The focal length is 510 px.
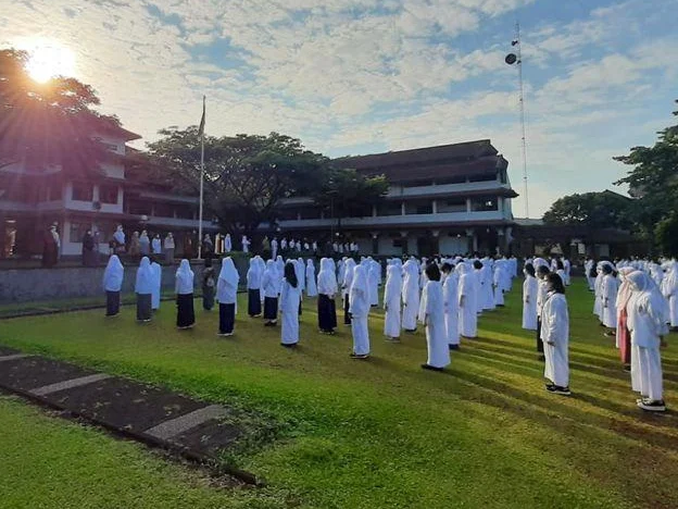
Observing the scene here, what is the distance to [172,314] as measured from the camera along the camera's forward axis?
13.7 metres

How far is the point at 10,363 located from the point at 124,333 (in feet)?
9.88

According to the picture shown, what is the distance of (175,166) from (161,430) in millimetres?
30483

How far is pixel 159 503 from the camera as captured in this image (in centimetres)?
365

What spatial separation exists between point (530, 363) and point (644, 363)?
2.39 metres

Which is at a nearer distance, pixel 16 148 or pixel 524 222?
pixel 16 148

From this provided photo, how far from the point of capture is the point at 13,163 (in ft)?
77.0

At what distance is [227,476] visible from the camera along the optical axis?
4135mm

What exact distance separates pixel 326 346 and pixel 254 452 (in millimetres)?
5468

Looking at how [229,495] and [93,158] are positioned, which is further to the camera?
[93,158]

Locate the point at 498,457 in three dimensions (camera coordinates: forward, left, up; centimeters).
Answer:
(473, -135, -173)

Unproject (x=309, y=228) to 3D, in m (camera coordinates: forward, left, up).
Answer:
(43.80, 2.70, 2.27)

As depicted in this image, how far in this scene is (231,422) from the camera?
5.25 m

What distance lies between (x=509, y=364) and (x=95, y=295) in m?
14.1

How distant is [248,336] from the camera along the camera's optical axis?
10774mm

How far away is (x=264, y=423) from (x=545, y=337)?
3.86 metres

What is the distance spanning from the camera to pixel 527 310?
492 inches

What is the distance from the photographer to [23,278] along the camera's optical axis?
1496cm

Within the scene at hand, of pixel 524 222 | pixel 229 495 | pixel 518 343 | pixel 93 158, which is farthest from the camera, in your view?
pixel 524 222

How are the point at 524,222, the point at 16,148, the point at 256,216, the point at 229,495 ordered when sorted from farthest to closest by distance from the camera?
the point at 524,222 → the point at 256,216 → the point at 16,148 → the point at 229,495

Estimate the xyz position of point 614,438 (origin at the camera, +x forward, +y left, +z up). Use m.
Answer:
(5.40, -2.64, -1.76)

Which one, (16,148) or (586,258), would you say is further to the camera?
(586,258)

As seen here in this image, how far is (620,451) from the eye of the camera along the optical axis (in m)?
5.06
